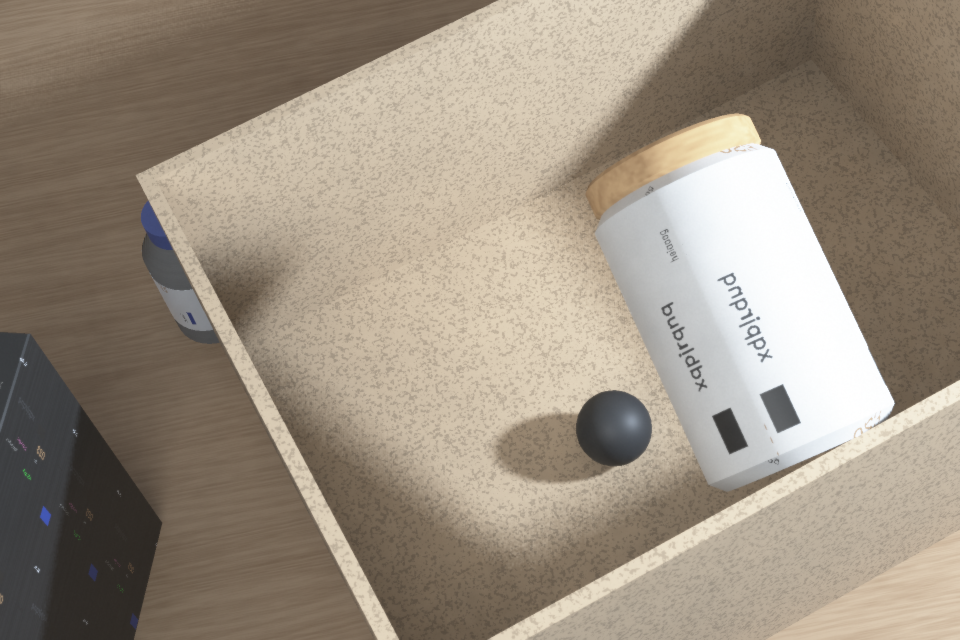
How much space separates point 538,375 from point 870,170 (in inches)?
9.06

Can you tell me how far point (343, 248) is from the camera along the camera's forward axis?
2.967 feet

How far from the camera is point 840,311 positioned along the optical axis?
69.1cm

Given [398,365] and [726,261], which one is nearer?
[726,261]

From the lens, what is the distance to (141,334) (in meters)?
0.946

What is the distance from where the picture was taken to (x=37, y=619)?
0.730 meters

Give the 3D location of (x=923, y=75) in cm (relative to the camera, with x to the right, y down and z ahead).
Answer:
(23.6, -13.0, 86.8)

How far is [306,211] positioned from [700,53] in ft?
0.803

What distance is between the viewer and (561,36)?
854 millimetres

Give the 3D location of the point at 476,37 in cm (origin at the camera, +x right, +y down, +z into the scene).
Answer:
(-0.2, -14.2, 82.2)

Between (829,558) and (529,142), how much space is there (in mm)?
293

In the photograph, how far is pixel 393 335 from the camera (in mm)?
923

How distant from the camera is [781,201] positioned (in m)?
0.694

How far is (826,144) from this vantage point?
956mm

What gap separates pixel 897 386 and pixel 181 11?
20.51 inches

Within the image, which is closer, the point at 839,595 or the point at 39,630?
the point at 39,630

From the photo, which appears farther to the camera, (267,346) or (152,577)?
(267,346)

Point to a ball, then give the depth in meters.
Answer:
(614, 428), 0.836 meters
